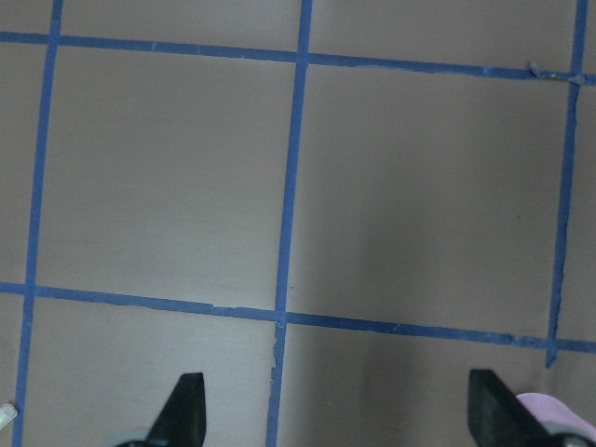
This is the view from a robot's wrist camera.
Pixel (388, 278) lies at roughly 392 millimetres from the camera.
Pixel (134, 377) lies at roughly 403 millimetres from the camera.
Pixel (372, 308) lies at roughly 392 millimetres from the camera.
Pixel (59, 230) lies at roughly 410 millimetres from the camera.
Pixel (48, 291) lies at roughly 409 millimetres from the camera.
